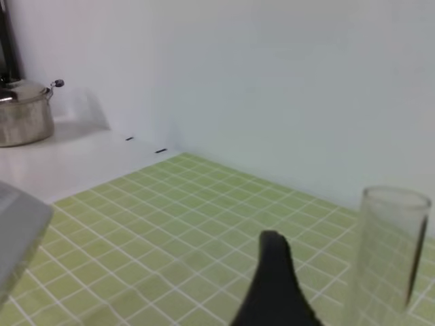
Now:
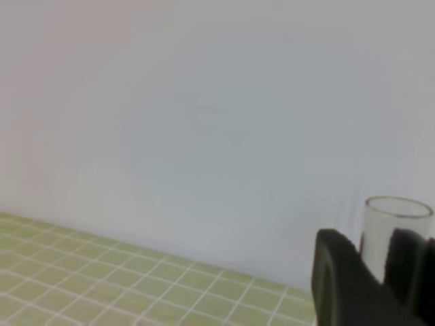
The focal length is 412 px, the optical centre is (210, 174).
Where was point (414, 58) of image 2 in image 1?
out of view
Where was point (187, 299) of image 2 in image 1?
out of view
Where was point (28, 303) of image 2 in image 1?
[303, 262]
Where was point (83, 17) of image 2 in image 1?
out of view
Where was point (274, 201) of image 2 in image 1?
out of view
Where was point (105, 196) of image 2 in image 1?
[356, 169]
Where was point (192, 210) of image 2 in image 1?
out of view
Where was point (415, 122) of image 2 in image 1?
out of view
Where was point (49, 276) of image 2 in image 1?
[310, 238]
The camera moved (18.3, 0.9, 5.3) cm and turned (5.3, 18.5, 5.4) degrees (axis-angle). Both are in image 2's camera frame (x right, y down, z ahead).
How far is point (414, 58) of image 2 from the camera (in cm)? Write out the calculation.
In image 1: out of view, so can't triangulate
Depth by eye ≈ 42.7 cm
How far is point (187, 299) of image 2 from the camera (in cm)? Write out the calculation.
In image 1: out of view, so can't triangulate
Depth by eye ≈ 53.3 cm
